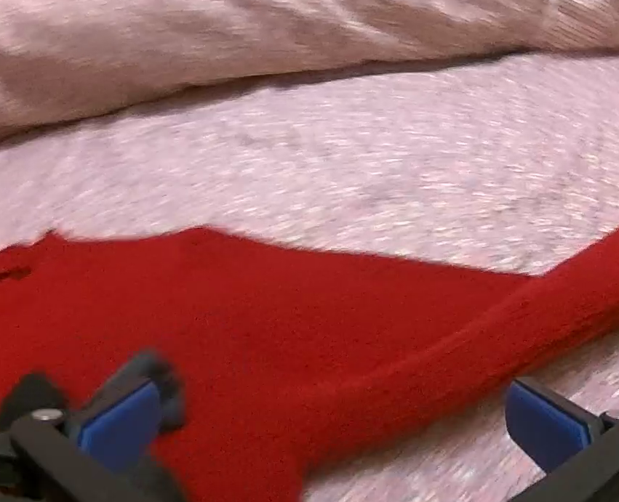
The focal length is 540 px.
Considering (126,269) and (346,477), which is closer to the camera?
(346,477)

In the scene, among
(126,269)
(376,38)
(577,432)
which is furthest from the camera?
(376,38)

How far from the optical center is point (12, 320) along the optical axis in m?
0.304

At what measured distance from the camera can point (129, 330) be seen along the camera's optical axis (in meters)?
0.279

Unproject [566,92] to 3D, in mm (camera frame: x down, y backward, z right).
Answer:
(-164, -493, 262)

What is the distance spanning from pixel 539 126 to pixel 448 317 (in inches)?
10.11

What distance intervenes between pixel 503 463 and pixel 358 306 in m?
0.112

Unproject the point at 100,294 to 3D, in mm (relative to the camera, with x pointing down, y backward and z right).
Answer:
(26, -310, -127)

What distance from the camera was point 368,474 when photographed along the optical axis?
21.8 cm

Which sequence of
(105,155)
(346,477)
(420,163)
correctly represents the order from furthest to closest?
(105,155) → (420,163) → (346,477)

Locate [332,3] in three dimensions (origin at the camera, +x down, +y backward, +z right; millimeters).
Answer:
(-257, -519, 22)

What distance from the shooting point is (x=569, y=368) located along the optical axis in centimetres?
24.1

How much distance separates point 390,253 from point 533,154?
0.172 metres

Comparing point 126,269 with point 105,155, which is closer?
point 126,269

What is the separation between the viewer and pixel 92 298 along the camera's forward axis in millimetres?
308

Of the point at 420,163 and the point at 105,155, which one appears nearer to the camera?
the point at 420,163

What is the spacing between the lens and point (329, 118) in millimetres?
478

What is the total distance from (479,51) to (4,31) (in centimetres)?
52.6

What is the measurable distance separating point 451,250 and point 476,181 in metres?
0.085

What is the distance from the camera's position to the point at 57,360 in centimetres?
27.0

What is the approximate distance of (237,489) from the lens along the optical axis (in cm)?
20.0

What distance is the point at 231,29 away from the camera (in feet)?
1.671

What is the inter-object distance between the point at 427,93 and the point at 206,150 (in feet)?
0.725
